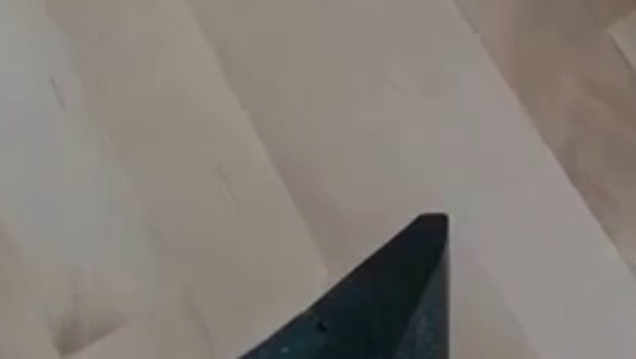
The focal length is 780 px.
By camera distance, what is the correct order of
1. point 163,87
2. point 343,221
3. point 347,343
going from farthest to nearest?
point 163,87 > point 343,221 > point 347,343

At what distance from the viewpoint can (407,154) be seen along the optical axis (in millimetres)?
296

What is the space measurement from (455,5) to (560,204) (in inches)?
3.61

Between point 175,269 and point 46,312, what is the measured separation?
0.150 ft

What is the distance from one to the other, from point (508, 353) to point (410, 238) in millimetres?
194

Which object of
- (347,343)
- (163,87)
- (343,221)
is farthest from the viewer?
(163,87)

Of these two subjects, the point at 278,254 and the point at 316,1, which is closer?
the point at 278,254

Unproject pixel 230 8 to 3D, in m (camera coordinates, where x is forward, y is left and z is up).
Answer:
(0.322, 0.034, 0.069)

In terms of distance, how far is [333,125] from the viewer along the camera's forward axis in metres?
0.30

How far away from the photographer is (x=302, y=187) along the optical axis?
29.9 centimetres

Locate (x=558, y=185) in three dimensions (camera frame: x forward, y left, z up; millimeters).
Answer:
(285, -91, -3)

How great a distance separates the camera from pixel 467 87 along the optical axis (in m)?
0.30

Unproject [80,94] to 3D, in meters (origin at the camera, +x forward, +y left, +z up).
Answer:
(0.321, 0.089, 0.033)

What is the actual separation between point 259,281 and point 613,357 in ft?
0.43

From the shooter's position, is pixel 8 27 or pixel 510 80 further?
pixel 8 27

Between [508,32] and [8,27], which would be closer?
[508,32]

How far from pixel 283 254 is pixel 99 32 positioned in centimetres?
11.7

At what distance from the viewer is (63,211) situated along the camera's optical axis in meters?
0.31

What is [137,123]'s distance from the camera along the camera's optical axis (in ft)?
1.03

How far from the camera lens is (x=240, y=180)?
0.995ft

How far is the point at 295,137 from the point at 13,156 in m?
0.10

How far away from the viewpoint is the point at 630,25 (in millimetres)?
296

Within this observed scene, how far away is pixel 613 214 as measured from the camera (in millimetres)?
279
